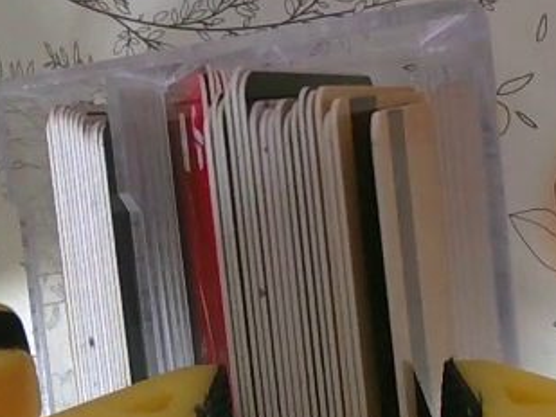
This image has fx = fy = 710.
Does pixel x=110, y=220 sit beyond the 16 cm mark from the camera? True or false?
false

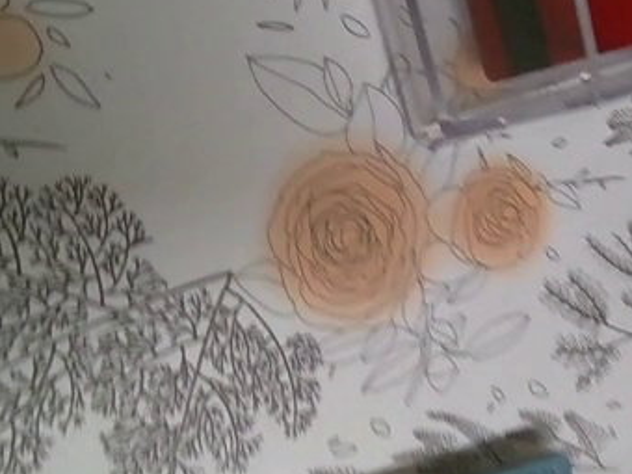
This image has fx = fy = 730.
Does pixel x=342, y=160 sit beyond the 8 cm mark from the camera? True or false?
true

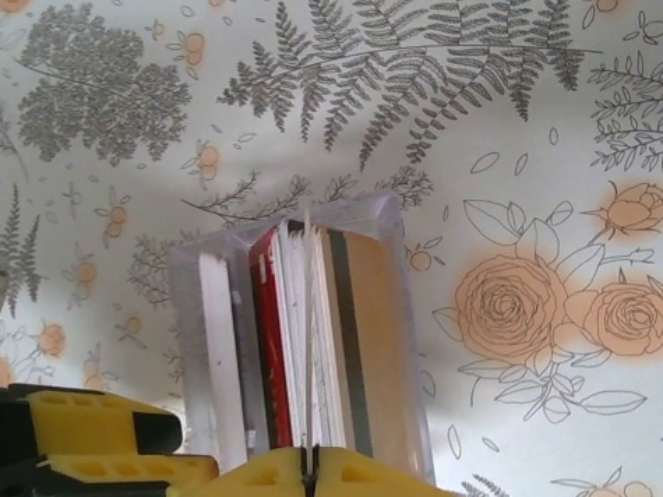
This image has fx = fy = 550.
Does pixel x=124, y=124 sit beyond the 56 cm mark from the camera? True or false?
false

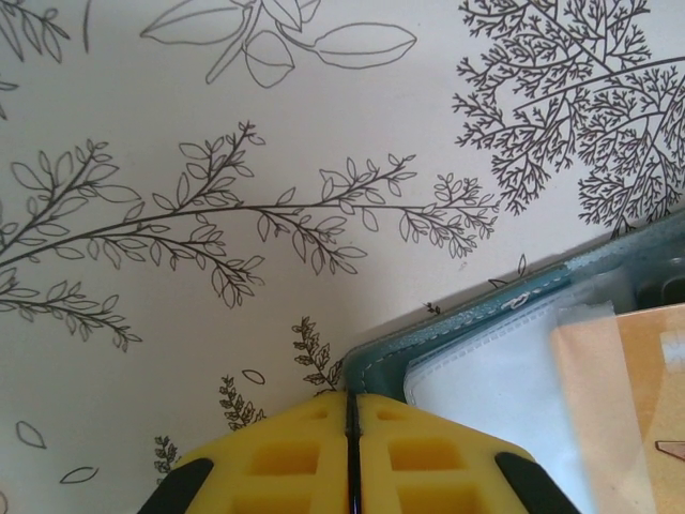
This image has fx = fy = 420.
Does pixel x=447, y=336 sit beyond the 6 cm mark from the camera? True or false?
true

